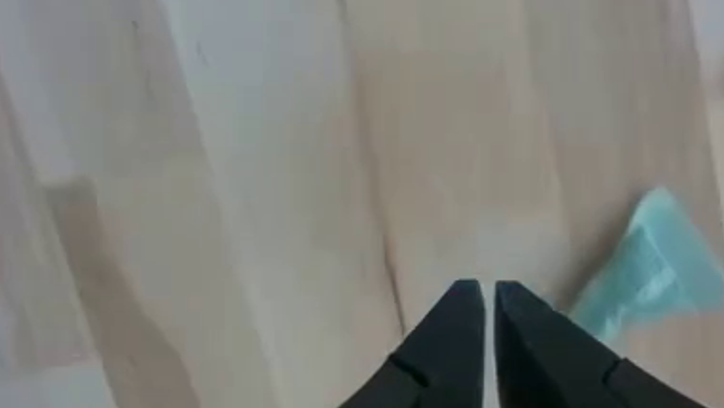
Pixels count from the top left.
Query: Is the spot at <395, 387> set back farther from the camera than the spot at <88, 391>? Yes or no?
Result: no
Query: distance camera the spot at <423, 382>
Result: 69 mm
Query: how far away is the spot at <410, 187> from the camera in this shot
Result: 167 mm
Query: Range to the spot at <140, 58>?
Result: 167 mm
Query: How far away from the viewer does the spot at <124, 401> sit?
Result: 182 mm
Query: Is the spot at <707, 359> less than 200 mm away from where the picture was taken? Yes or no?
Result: yes
